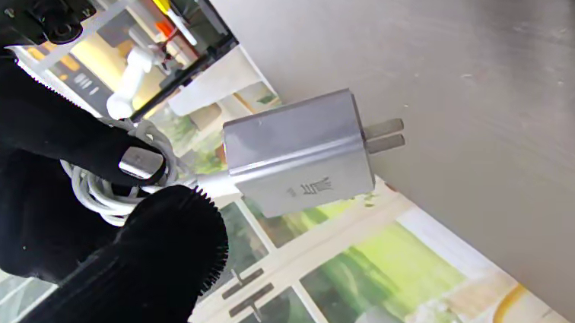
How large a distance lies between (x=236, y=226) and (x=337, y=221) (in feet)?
0.585

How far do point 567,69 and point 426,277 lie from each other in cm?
36.1

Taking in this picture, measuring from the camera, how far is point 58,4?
0.241 meters

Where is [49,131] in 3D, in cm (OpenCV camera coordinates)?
(-9.3, -1.1, 18.3)

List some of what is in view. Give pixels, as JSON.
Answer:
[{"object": "charger", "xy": [297, 150]}]

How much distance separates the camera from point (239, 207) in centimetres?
74.1

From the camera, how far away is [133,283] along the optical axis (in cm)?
6.7

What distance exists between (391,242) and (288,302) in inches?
6.34

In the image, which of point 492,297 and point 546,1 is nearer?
point 546,1

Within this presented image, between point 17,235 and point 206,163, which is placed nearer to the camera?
point 17,235

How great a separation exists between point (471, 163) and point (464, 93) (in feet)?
0.287

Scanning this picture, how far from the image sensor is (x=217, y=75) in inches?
46.39

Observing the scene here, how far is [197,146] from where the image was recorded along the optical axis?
3.336 ft

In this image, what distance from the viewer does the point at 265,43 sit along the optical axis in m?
0.716

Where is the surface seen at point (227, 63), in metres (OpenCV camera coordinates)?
(-0.154, -0.257, 1.189)

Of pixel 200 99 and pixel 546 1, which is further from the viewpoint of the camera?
pixel 200 99

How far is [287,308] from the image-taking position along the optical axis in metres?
0.539

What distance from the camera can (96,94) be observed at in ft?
8.710
